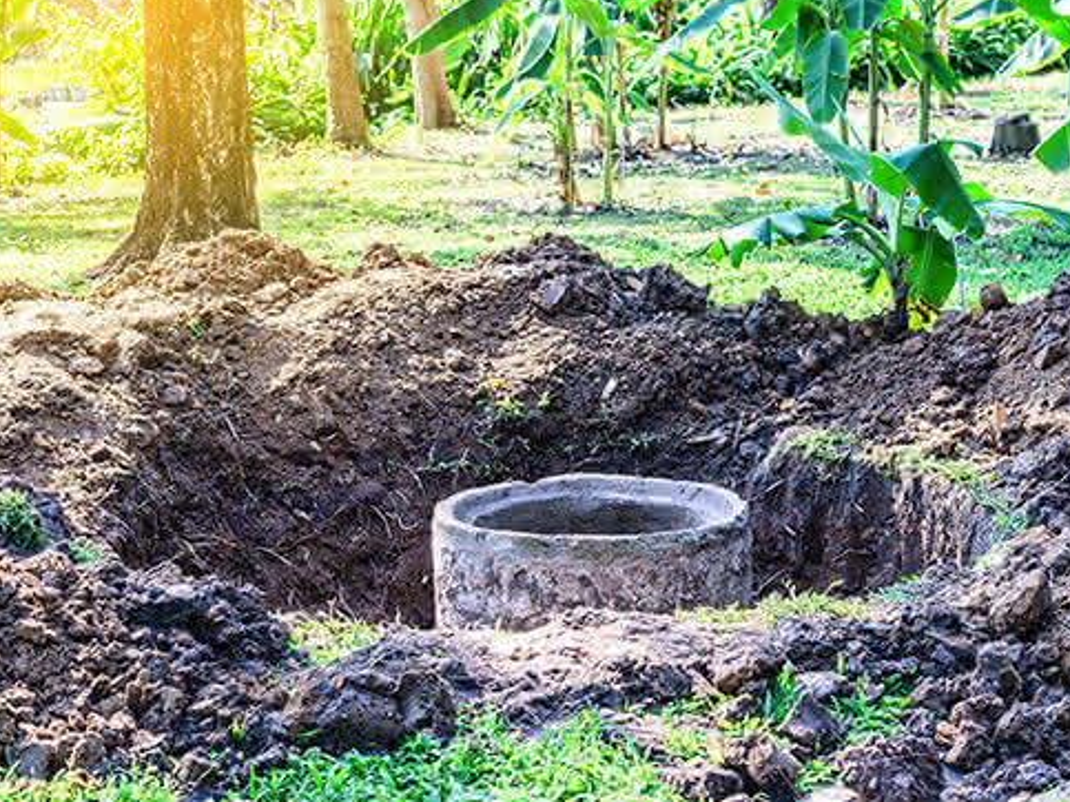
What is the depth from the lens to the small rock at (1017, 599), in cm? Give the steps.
Edge pixels: (1025, 572), (1024, 633)
True span across the view: about 15.0 cm
Apparent span = sqrt((1025 - 1024)^2 + (633 - 572)^2) = 61 px
Focal length: about 1810 px
Distance from the camera = focal length * true span / apparent span = 1810 * 15.0 / 61 = 445.1 cm
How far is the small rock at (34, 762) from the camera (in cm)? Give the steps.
Edge pixels: (14, 760), (54, 760)
True span across the view: about 8.8 cm
Apparent span = 54 - 14 = 40 px
Distance from the camera = focal length * true span / apparent span = 1810 * 8.8 / 40 = 398.2 cm
